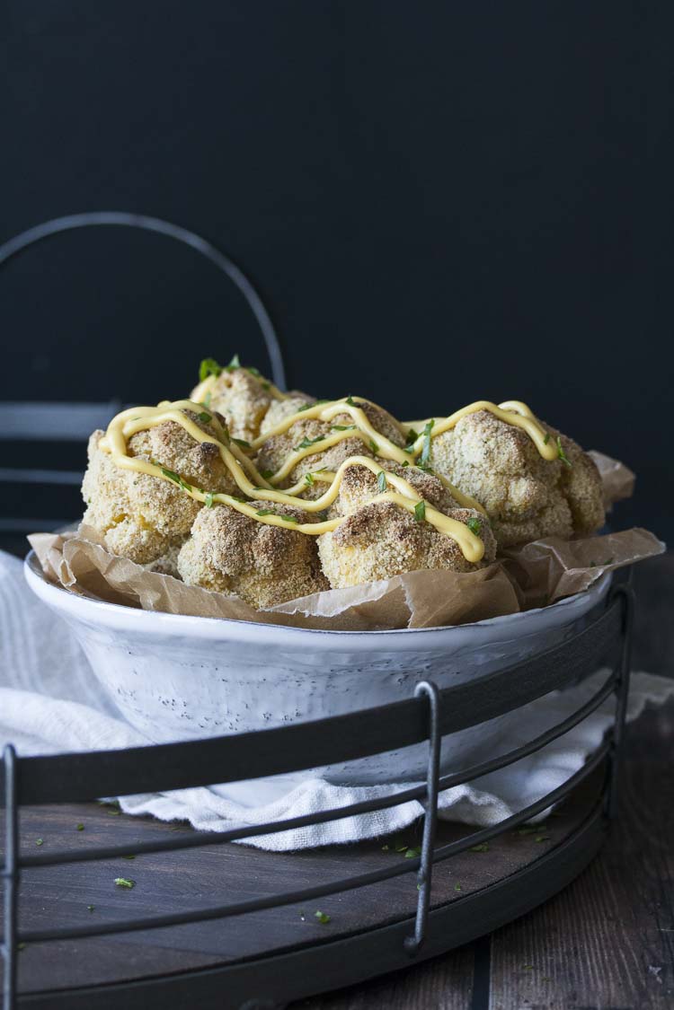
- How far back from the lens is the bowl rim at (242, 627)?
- 58.1 centimeters.
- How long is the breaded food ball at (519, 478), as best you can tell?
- 7.8 centimeters.
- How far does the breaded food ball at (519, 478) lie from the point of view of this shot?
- 67.3 centimeters.
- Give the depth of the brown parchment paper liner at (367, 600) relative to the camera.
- 60.4 centimeters.
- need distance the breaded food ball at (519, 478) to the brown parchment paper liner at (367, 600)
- 10.6 centimeters.
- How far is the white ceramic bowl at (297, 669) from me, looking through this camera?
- 59.6 centimeters.
